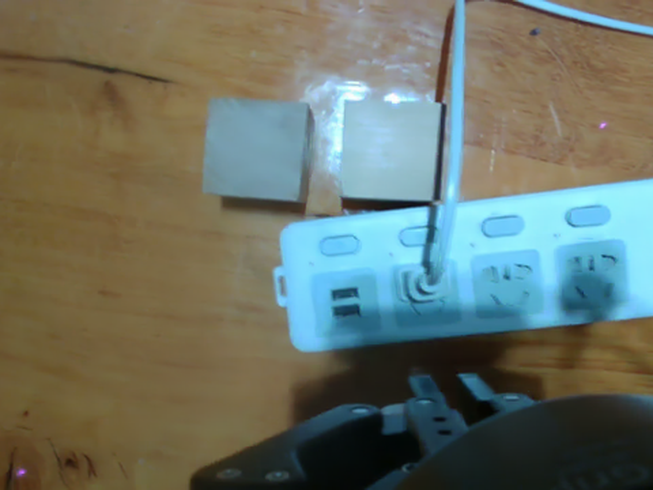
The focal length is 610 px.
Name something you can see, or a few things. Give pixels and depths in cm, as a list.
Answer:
- small white plug [421, 283]: 31.1 cm

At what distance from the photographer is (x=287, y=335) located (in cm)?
35.3

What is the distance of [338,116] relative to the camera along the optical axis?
348 mm

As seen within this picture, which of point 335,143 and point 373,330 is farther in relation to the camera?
point 335,143

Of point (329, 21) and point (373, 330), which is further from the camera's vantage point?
point (329, 21)

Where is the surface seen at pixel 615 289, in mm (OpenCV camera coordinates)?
(146, 22, 309)

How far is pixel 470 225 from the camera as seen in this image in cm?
31.1

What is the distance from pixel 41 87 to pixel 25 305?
12.6cm

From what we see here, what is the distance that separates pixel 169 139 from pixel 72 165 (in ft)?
0.19

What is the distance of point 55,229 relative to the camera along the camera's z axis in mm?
360

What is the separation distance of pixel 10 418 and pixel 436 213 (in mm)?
273

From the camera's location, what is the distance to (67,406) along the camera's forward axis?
363 mm

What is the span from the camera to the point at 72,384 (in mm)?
362

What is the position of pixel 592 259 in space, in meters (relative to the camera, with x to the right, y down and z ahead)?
(0.134, 0.007, 0.308)

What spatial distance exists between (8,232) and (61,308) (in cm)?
5.4

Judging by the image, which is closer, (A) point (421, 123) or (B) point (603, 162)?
(A) point (421, 123)

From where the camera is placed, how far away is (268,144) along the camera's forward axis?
0.30m

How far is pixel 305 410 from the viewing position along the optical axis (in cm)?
35.4
